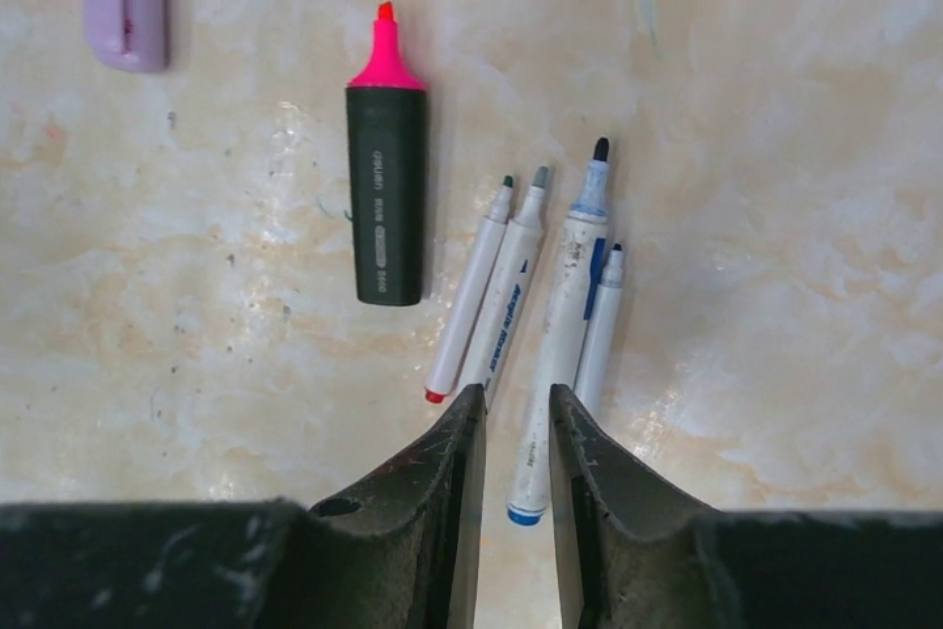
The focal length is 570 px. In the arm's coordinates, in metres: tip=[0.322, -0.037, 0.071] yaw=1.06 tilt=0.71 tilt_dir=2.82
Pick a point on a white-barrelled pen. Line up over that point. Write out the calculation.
White-barrelled pen: at (493, 228)
Going straight down, the gripper lands at: (543, 355)
Error right in the image: about -0.018 m
Error up in the image: about 0.043 m
Image right, in the arm's axes = (cos(yaw), sin(yaw)) = (cos(1.06), sin(1.06)) = (0.489, 0.872)
Image up, in the arm's axes = (-sin(yaw), cos(yaw)) = (-0.872, 0.489)
Move = error right * image right + error up * image up = -0.018 * (0.489, 0.872) + 0.043 * (-0.872, 0.489) = (-0.046, 0.005) m
Goal = tip + move = (0.322, -0.037) + (-0.046, 0.005) = (0.276, -0.032) m
Distance to move = sqrt((-0.046)^2 + 0.005^2) = 0.046 m
Lined up to begin with (within 0.02 m)? 0.046 >= 0.02, so no
